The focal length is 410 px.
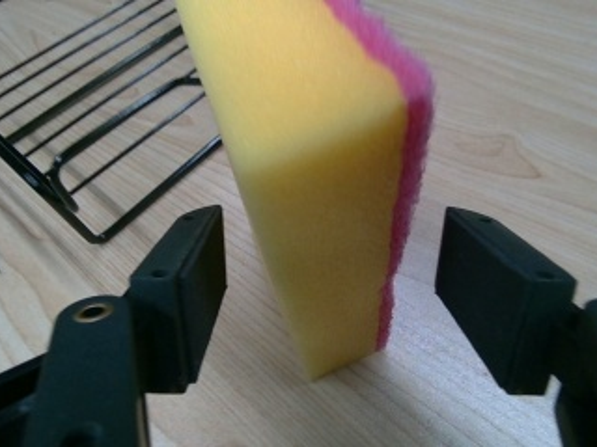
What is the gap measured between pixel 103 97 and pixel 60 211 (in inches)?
4.72

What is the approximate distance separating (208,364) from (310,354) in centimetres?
4.6

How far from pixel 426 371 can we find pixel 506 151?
0.110 metres

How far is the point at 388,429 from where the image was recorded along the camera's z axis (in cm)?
12.8

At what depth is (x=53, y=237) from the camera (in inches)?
7.45

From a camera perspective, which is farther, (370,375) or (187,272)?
(370,375)

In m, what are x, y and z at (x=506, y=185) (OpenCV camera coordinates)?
(0.090, -0.017, 0.175)

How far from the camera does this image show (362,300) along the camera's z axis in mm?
105

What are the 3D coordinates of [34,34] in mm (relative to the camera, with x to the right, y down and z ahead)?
(-200, -144, 305)

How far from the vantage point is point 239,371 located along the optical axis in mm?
144

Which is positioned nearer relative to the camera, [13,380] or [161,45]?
[13,380]

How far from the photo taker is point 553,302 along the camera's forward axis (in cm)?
7.0

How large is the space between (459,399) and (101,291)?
0.469 ft

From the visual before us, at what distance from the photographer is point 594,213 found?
162 mm

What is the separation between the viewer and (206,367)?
0.480ft

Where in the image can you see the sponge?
(325, 187)

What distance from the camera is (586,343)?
64 millimetres
